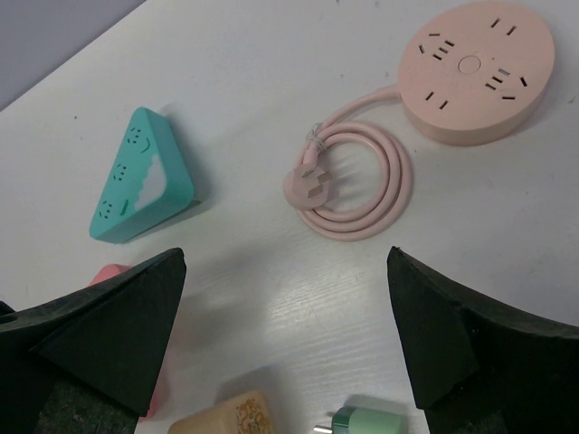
Let me know whether the round pink power strip seen at <477, 70> is farther from the camera than 0.16 m. (yes/no) -> Yes.
How far does the camera sit from the teal triangular strip seen at <140, 176>? -> ~0.347 m.
I want to know how far the spot at pixel <540, 228> is from the camera. -> ~0.239 m.
What depth does the camera see the pink plug seen at <308, 185> at? -> ~0.284 m.
